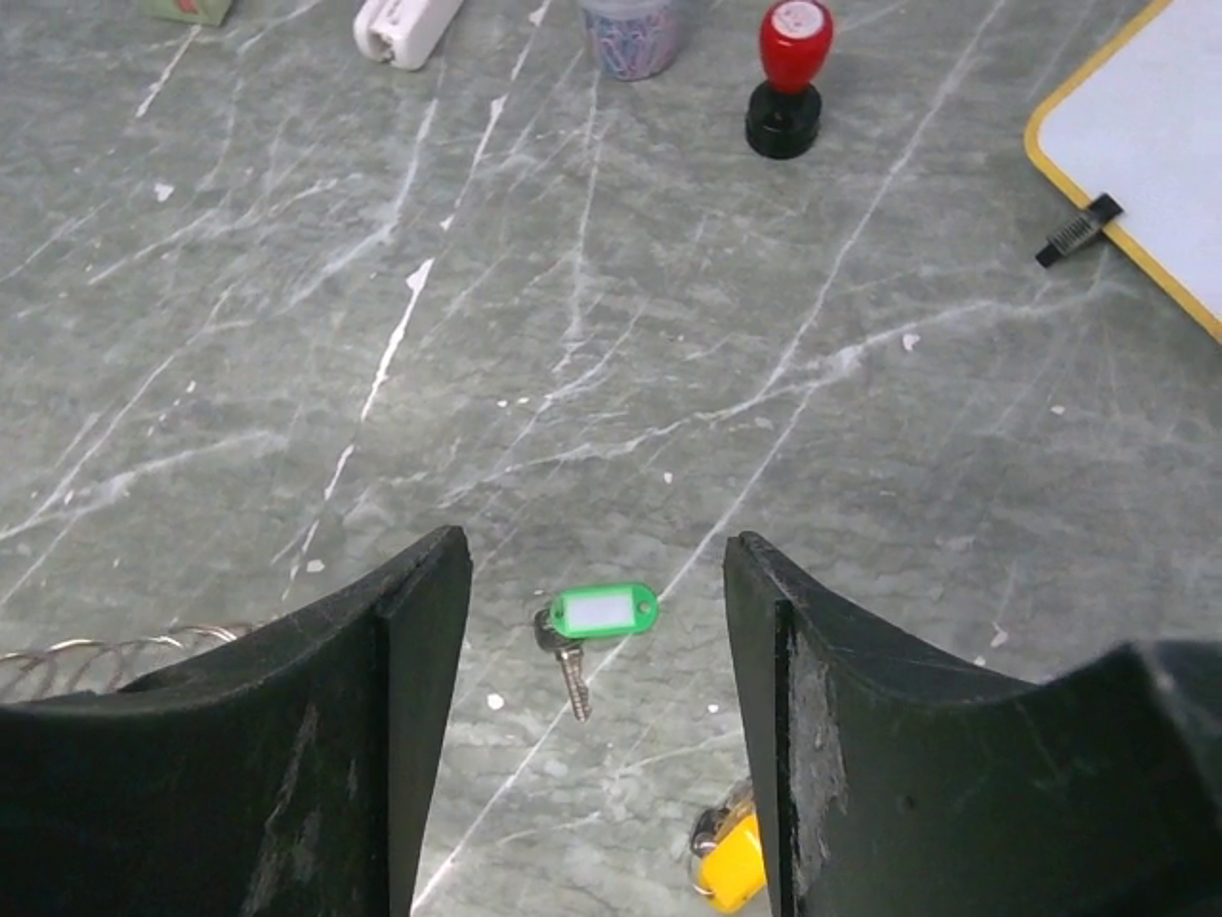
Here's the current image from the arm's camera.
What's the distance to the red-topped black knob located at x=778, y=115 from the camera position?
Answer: I'd estimate 40.0 centimetres.
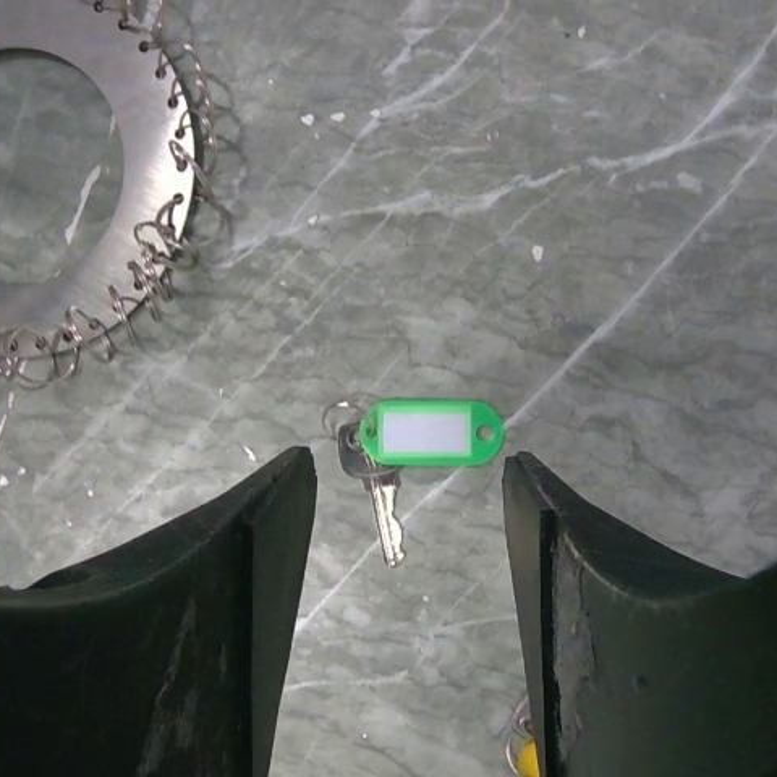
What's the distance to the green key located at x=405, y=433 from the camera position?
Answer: I'd estimate 21.8 centimetres.
